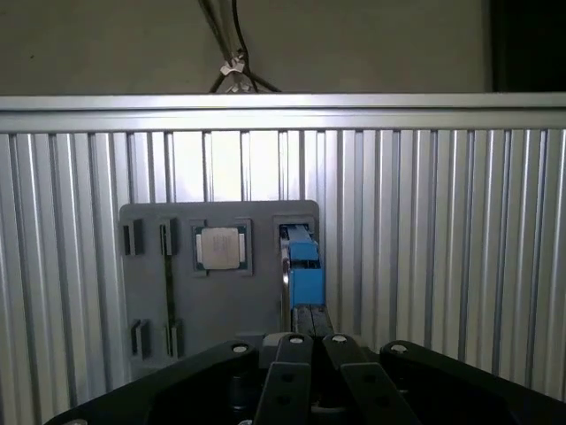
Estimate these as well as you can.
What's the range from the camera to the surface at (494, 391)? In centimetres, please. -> about 8.9 cm
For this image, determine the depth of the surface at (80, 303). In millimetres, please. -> about 375 mm
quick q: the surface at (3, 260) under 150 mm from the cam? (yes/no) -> no
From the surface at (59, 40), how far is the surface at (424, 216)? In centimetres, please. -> about 125.5 cm
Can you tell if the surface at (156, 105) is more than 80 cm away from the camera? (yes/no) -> no
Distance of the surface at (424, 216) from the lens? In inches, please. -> about 14.7 in
